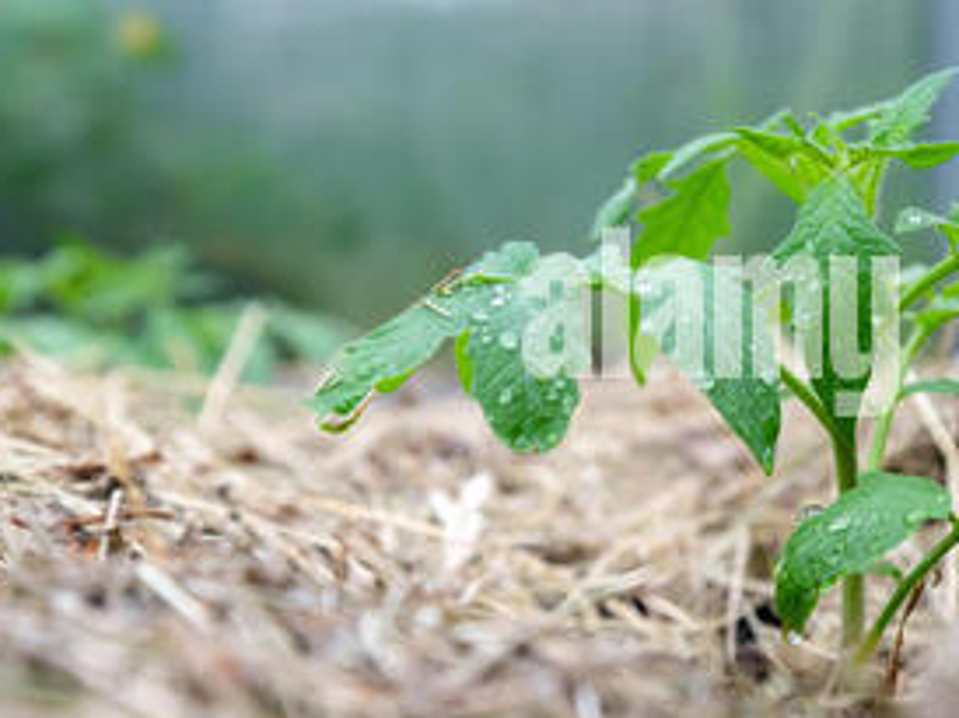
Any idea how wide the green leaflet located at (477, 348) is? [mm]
30
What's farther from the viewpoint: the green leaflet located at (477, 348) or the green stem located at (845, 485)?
green stem
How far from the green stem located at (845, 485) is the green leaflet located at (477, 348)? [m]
0.086
